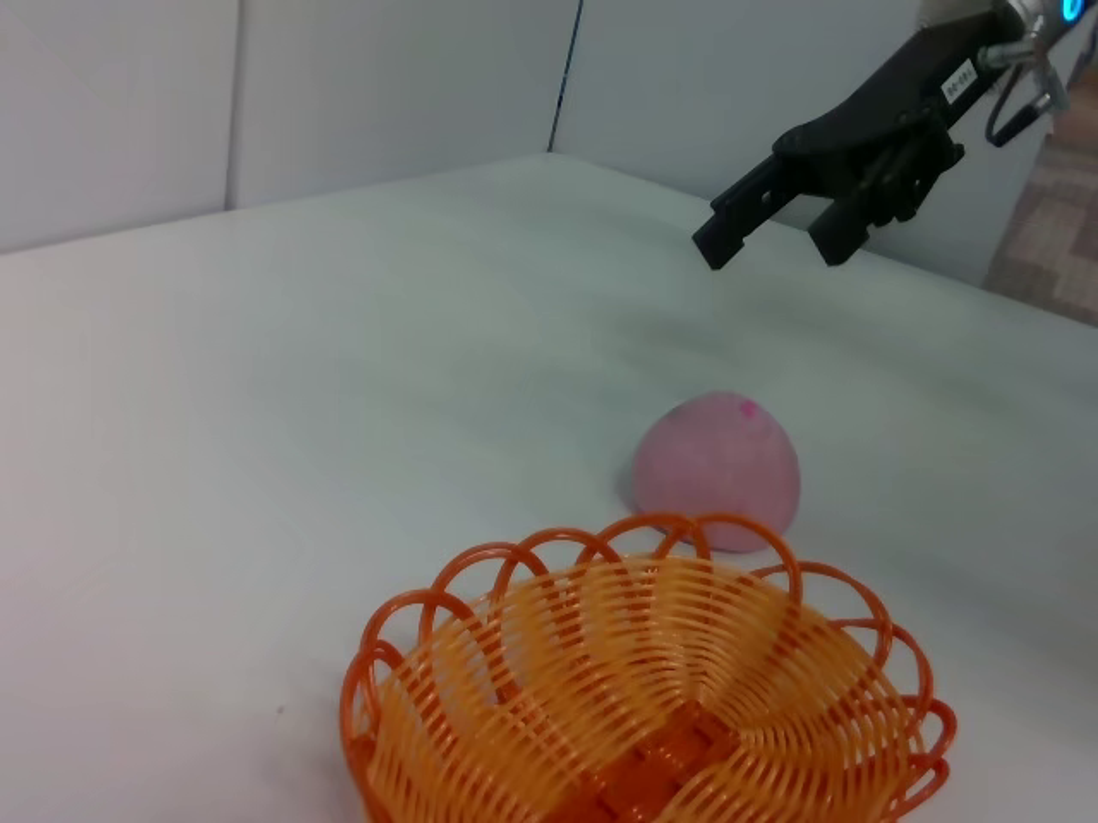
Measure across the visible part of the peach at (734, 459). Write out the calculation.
True size ≈ 5.7 cm
Endpoints: (637, 446), (799, 468)
Apparent size = √((799 - 637)² + (468 - 446)²) = 163 px
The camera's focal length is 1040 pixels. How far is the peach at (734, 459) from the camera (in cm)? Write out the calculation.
Distance = focal length · true size / apparent size = 1040 · 5.7 / 163 = 36.4 cm
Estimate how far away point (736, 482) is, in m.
0.36
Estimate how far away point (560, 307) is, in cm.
56.6
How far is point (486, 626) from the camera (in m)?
0.27
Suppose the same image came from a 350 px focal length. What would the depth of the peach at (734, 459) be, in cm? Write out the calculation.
Distance = focal length · true size / apparent size = 350 · 5.7 / 163 = 12.2 cm
